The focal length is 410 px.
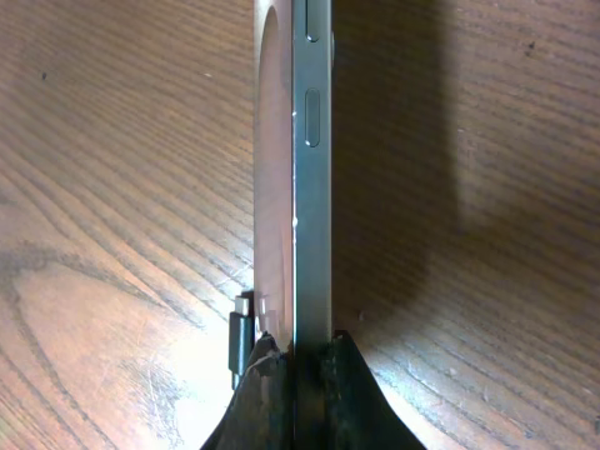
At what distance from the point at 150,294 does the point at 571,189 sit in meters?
0.162

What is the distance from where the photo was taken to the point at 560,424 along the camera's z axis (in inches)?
4.93

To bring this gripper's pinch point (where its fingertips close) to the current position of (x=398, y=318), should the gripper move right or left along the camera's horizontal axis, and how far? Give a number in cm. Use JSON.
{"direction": "right", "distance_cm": 3.6}

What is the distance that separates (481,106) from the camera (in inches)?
5.15

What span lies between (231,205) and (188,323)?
0.053 m

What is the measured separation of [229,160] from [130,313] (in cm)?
8.3

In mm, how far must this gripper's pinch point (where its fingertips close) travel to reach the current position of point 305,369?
14

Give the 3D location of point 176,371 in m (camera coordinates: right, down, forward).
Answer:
(-0.053, 0.063, 0.172)

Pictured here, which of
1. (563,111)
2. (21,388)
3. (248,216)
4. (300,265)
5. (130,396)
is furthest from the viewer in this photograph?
(21,388)

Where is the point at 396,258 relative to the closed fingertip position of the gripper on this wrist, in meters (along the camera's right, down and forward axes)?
(0.035, -0.023, 0.046)

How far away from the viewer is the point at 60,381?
195 millimetres

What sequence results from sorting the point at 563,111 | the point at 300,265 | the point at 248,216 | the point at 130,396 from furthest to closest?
the point at 130,396 > the point at 248,216 > the point at 563,111 > the point at 300,265

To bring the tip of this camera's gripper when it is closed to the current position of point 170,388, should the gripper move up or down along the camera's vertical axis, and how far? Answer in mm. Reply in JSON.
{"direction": "down", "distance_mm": 36}

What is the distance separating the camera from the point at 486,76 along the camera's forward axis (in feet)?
0.427

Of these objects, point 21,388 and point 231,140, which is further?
point 21,388

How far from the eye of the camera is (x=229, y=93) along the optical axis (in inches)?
6.34

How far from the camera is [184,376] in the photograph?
17.1cm

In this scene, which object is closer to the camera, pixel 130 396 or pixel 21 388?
pixel 130 396

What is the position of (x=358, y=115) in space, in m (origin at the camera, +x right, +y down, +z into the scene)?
(0.021, -0.039, 0.144)

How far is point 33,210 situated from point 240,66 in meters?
0.129

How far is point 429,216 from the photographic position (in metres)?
0.137

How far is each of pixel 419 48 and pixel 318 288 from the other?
0.097m

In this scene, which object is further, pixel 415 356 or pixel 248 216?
pixel 248 216

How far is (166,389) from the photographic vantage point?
6.85 inches

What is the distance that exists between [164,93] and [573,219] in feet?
0.520

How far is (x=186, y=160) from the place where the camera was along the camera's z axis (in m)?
0.168

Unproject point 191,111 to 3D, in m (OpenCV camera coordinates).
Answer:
(-0.045, -0.047, 0.167)
